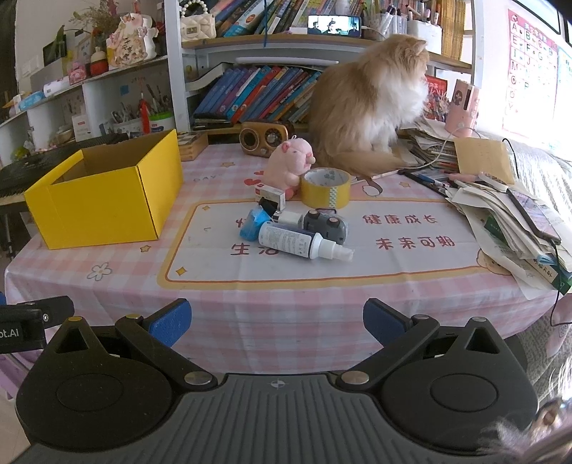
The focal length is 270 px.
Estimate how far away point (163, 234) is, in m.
0.375
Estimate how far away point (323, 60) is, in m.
0.650
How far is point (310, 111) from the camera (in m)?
0.622
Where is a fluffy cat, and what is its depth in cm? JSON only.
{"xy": [366, 97], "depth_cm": 50.9}
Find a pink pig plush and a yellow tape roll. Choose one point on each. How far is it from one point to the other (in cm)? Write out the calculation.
Pink pig plush: at (292, 158), depth ≈ 40.7 cm
Yellow tape roll: at (324, 187), depth ≈ 40.0 cm
Gap across the image ≈ 6.7 cm
Depth gap = 40.7 − 40.0 = 0.7 cm
Total distance = √(gap across the image² + depth gap²) = √(6.7² + 0.7²) = 6.7 cm
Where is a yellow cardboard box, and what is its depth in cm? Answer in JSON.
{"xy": [108, 193], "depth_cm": 30.7}
